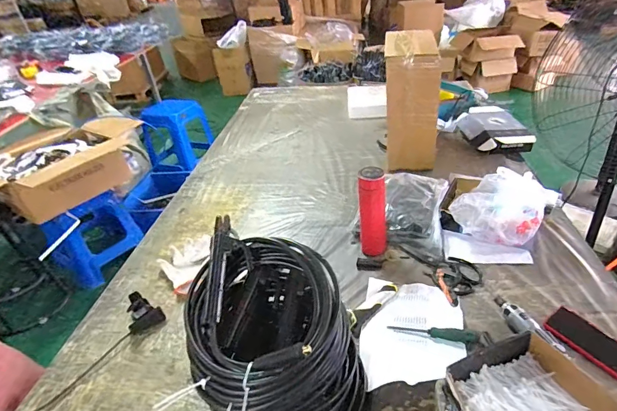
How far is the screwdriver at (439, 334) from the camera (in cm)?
78.2
